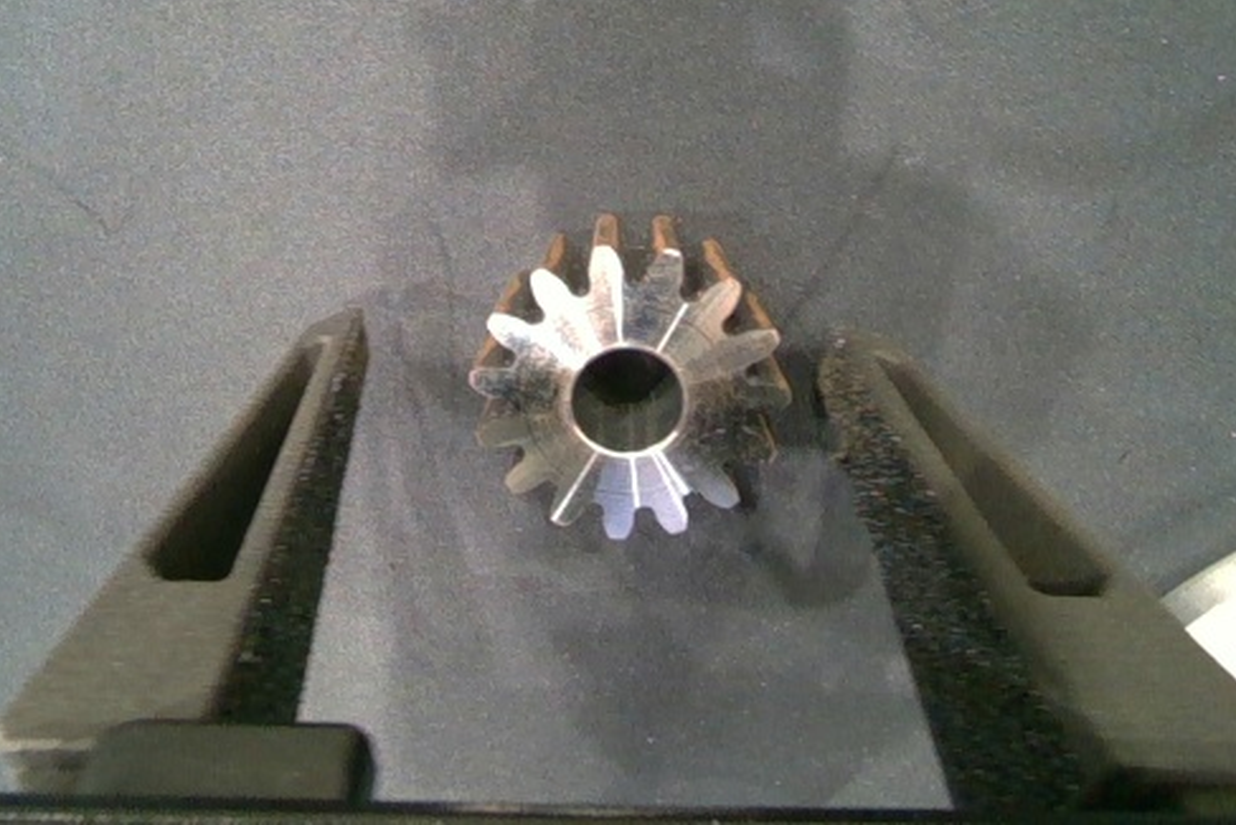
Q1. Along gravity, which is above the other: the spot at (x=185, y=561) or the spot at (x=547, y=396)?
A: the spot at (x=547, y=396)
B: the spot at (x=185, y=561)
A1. B

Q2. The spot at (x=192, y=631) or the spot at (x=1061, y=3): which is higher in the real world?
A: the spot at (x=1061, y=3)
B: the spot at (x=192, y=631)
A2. B

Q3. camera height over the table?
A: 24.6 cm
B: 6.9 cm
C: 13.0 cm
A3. C

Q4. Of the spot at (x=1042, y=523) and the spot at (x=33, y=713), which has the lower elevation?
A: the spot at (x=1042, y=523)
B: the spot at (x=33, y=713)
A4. A

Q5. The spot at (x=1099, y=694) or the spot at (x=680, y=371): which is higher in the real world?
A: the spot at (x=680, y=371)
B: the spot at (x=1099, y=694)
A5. B

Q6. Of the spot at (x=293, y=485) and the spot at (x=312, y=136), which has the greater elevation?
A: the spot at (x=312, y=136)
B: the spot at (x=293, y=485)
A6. B

